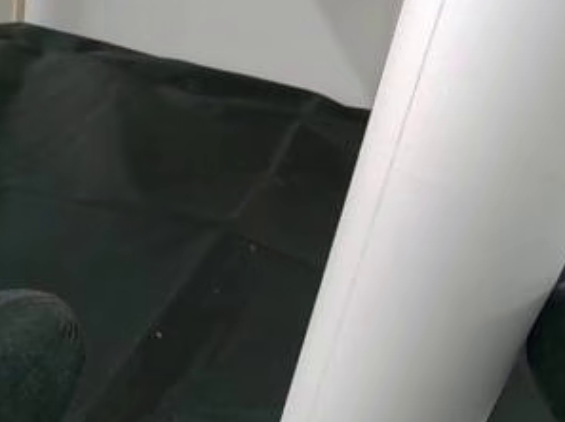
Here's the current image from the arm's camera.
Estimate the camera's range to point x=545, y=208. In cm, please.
8.5 centimetres
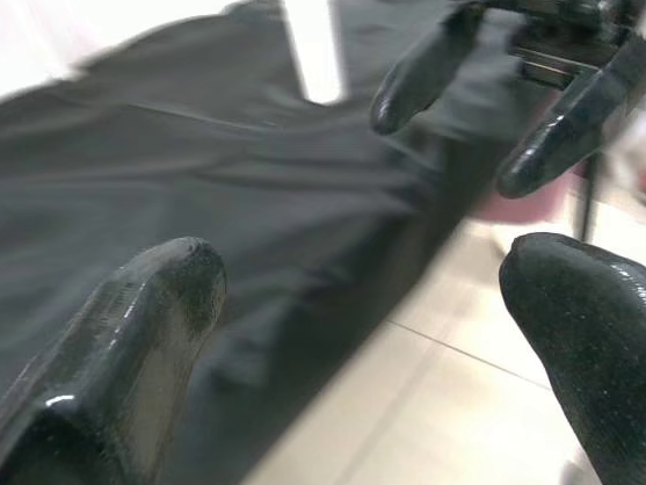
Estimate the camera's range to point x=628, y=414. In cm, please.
6.5 centimetres
